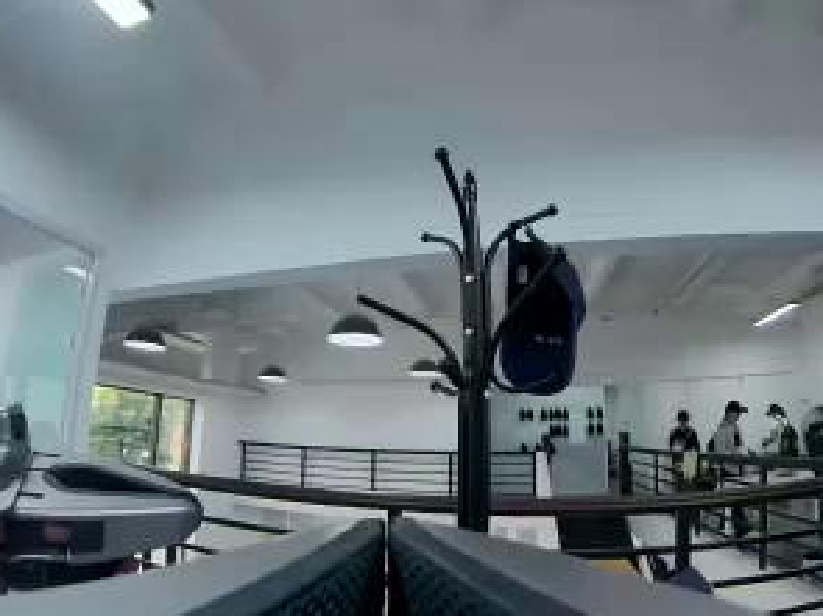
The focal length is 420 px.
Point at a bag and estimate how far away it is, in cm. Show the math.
Pixel: (537, 319)
Edges: (509, 310), (581, 320)
Apparent size = √((581 − 509)² + (320 − 310)²) = 73 px
Physical size ≈ 12.4 cm
Depth = focal length × physical size / apparent size = 420 × 12.4 / 73 = 71.3 cm
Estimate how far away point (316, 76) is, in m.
2.678
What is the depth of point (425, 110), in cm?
231.6
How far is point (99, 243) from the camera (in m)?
2.572
